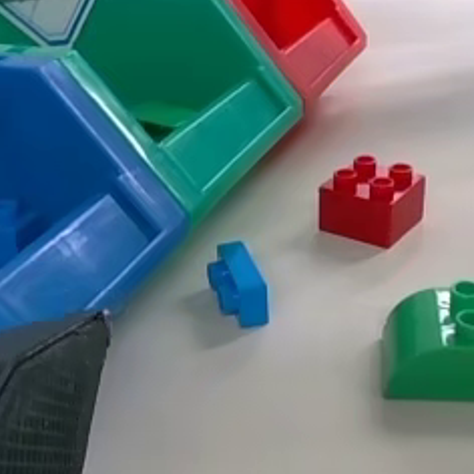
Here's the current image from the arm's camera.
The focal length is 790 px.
**Question:** A point one quarter of the way from the green block seen at (x=470, y=344) toward the larger red block seen at (x=372, y=207) lies on which side of the green block seen at (x=470, y=344), right or left?
**Answer:** left

**Question:** Does moving the small blue block seen at (x=238, y=284) leftward, as the camera sees it, eat into the gap between it and the green block seen at (x=470, y=344)?
**Answer:** no

**Question:** Should the robot plan a wider path for the green block seen at (x=470, y=344) than for the small blue block seen at (x=238, y=284)?
**Answer:** yes

**Question:** Scanning the photo from top to bottom, which of the green block seen at (x=470, y=344) or the larger red block seen at (x=372, y=207) would you reach first?
**Answer:** the larger red block

**Question:** If you packed items into a bag while scanning the picture left to right, would the larger red block seen at (x=372, y=207) go in after the small blue block seen at (x=238, y=284)?
**Answer:** yes

